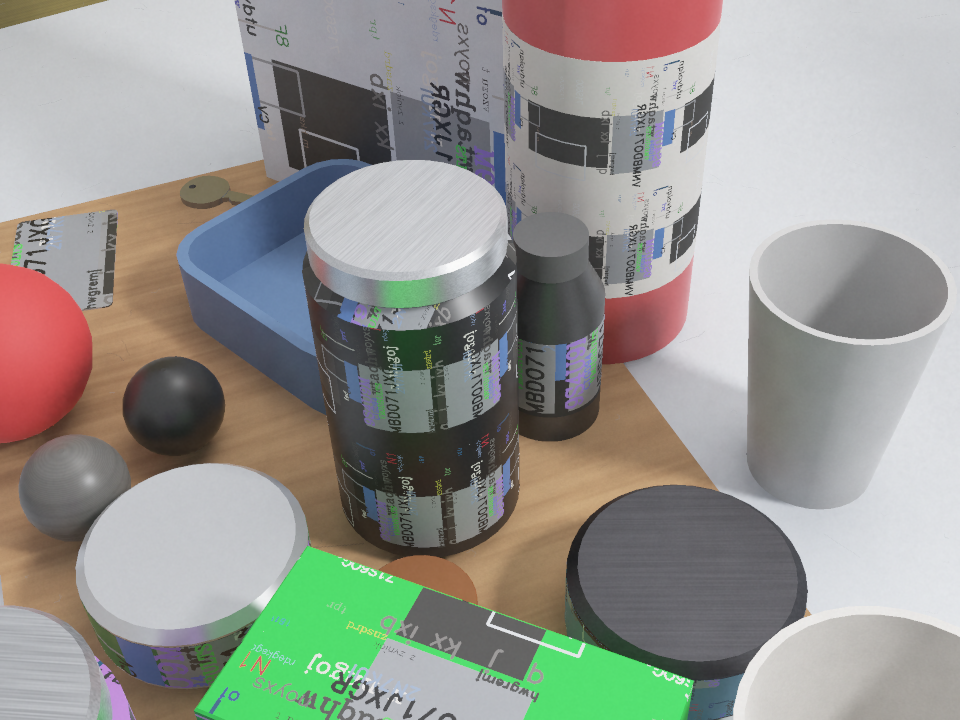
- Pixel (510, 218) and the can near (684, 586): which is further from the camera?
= pixel (510, 218)
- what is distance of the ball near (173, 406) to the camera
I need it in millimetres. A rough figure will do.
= 482
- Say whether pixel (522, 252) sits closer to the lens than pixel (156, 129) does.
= Yes.
